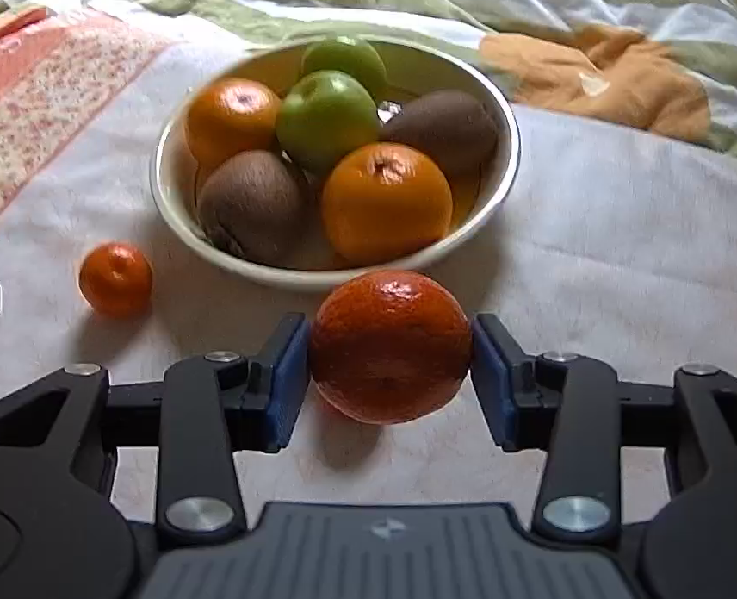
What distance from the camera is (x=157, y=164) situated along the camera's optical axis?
0.327 meters

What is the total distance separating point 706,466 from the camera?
6.8 cm

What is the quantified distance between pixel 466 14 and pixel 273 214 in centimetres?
61.6

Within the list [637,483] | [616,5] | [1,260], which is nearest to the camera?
[637,483]

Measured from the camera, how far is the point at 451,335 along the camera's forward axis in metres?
0.129

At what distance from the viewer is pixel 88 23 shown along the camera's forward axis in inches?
20.25

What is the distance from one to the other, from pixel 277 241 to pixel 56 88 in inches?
10.86

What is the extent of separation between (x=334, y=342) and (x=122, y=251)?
8.14 inches

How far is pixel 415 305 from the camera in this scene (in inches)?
5.09

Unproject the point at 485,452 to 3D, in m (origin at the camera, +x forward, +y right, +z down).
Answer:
(0.265, 0.048, 0.066)

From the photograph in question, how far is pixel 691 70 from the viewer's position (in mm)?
654

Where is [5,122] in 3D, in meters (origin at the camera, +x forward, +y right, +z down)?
(0.418, -0.276, -0.121)

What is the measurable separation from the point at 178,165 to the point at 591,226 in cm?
23.1

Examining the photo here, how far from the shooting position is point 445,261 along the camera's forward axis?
1.064ft

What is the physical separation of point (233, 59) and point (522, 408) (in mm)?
421

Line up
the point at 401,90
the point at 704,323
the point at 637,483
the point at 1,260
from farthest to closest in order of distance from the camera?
the point at 401,90 > the point at 1,260 > the point at 704,323 > the point at 637,483

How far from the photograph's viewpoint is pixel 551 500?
0.066m

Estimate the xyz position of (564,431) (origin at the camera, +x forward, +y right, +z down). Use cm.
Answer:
(8.0, 2.5, 1.8)

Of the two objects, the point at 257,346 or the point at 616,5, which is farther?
the point at 616,5

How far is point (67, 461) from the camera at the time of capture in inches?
2.73

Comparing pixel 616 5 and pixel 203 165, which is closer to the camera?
pixel 203 165

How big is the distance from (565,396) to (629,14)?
2.642ft
